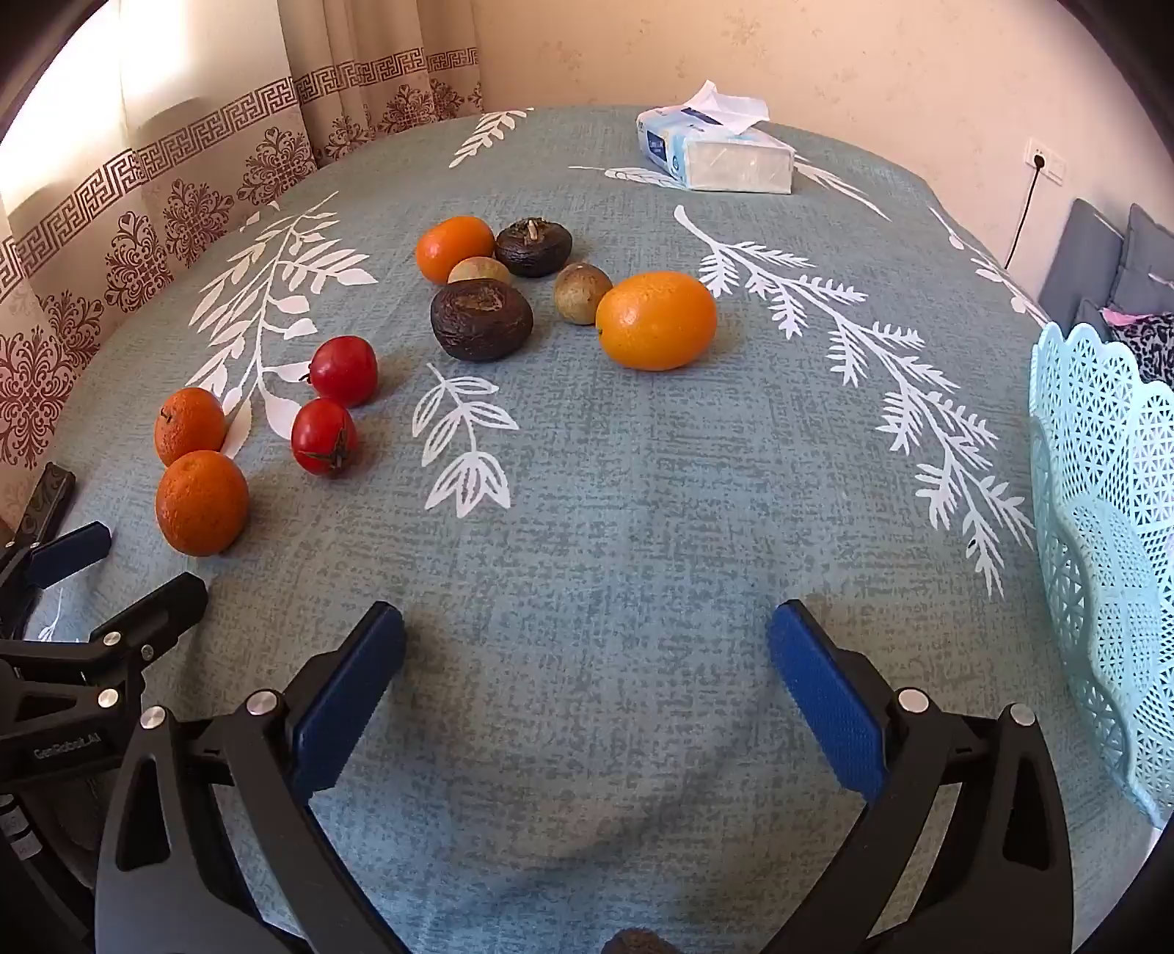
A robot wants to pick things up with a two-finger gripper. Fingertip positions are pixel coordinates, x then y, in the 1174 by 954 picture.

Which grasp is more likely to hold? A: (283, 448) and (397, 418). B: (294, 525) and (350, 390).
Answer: A

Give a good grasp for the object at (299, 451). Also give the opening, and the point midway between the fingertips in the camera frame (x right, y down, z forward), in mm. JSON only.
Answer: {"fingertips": [[280, 489], [383, 414]], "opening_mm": 47, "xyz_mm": [-89, -11, 143]}

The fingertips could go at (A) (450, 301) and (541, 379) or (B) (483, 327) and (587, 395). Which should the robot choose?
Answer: A

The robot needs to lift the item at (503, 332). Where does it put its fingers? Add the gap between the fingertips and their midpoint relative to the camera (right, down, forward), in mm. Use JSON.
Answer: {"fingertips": [[403, 339], [575, 338]], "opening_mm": 76, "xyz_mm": [-40, -59, 175]}

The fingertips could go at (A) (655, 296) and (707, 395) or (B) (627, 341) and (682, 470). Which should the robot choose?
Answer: A

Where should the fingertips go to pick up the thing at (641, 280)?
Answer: [[559, 346], [742, 331]]

